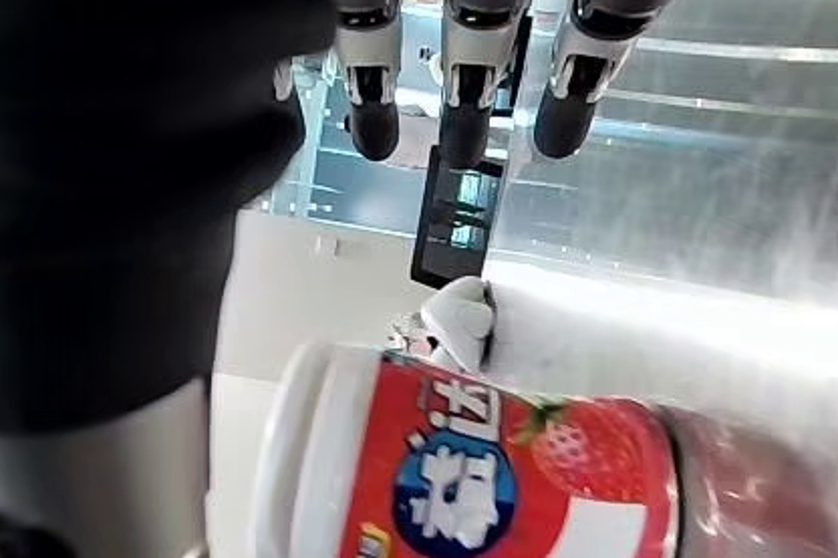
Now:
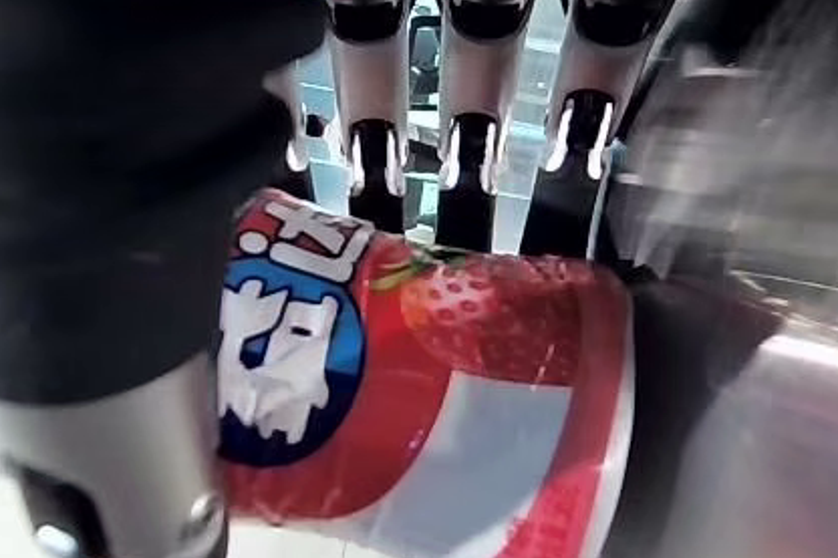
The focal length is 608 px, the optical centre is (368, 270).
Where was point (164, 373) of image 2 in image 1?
on the gripper
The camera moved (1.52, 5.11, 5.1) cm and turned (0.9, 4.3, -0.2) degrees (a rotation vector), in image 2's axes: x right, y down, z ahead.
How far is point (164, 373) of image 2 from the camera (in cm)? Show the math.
In image 1: it moves with the camera, so can't triangulate
Estimated depth ≈ 7.0 cm
